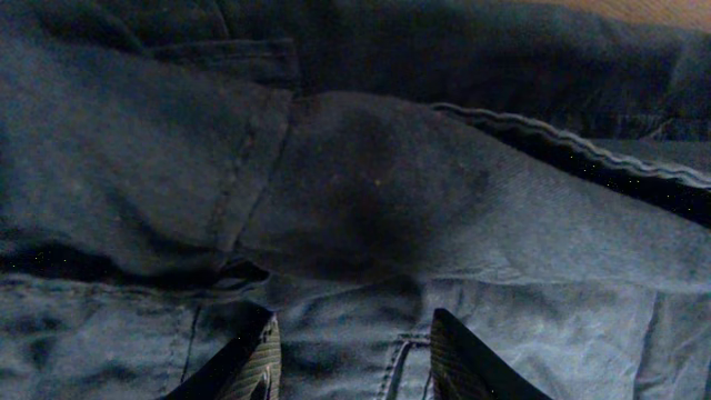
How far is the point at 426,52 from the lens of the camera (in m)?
0.104

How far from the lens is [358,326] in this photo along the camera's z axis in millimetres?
108

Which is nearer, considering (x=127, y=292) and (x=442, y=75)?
(x=127, y=292)

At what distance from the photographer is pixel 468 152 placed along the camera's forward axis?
9.2cm

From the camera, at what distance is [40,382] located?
84 millimetres

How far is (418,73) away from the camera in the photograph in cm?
10.6

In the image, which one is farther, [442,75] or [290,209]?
[442,75]

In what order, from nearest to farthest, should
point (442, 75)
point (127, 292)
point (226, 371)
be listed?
point (226, 371) → point (127, 292) → point (442, 75)

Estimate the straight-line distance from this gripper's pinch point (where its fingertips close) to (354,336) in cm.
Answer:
1.4

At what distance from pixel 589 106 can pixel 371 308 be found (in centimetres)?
10.4

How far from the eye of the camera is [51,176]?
0.239ft

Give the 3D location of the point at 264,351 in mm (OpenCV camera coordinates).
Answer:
(-21, 34, 82)

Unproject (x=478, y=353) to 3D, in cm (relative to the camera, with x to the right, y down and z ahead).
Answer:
(2.3, 2.9, 6.9)

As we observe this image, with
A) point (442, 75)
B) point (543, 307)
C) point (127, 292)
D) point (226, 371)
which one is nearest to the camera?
point (226, 371)

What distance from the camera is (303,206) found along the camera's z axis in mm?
86

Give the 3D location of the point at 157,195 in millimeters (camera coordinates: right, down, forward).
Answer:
(-43, -1, 78)

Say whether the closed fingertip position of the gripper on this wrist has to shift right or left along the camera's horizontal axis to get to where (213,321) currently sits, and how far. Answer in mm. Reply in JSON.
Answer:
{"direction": "left", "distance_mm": 36}

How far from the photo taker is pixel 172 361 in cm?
9.2

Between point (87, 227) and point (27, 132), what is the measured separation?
0.022 m

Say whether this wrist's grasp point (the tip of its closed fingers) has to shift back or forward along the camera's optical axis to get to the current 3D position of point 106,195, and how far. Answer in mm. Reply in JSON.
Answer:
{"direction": "back", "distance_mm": 19}

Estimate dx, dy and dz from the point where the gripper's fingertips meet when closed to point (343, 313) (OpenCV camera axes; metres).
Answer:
(-0.003, 0.000, 0.011)

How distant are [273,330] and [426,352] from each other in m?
0.050

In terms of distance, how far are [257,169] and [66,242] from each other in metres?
0.045

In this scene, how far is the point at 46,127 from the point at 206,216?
3.4cm

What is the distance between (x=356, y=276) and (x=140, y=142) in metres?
0.061

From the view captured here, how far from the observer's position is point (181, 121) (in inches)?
2.97
